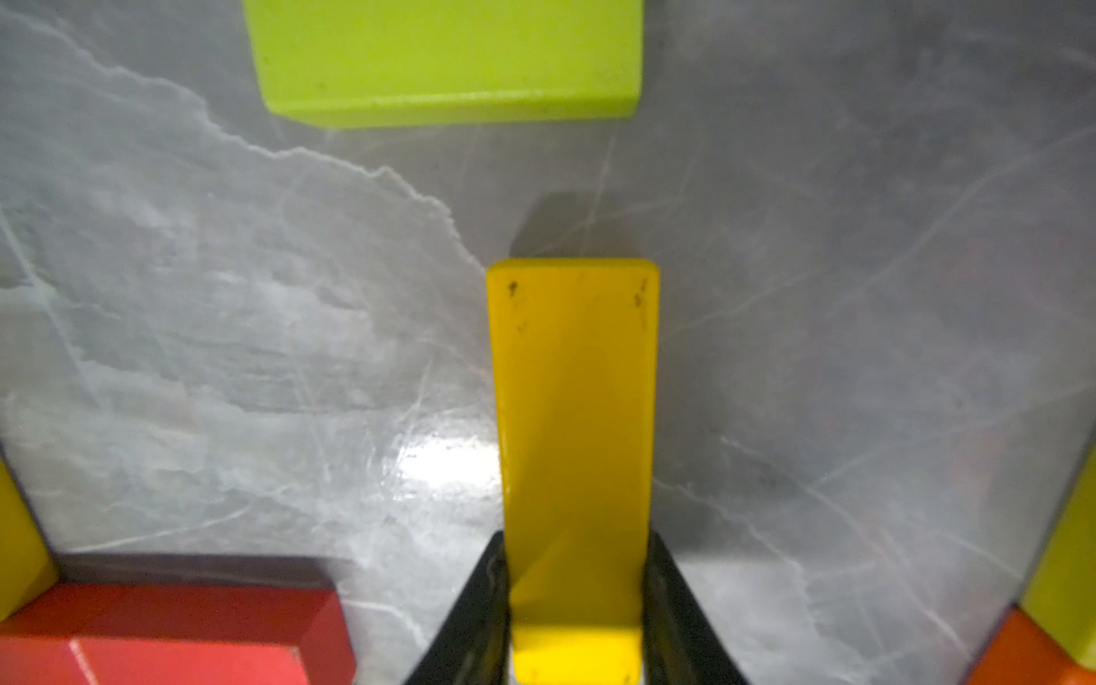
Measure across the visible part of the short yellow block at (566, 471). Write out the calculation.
Real size ≈ 2.8 cm
Edge pixels: (500, 471), (651, 471)
Apparent size = 651 - 500 = 151 px
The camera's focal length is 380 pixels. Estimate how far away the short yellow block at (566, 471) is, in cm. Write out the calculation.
Distance from the camera = focal length · real size / apparent size = 380 · 2.8 / 151 = 7.0 cm
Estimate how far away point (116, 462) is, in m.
0.099
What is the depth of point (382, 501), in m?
0.098
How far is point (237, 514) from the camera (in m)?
0.102
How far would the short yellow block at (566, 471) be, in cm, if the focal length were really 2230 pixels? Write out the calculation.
Distance from the camera = focal length · real size / apparent size = 2230 · 2.8 / 151 = 41.4 cm
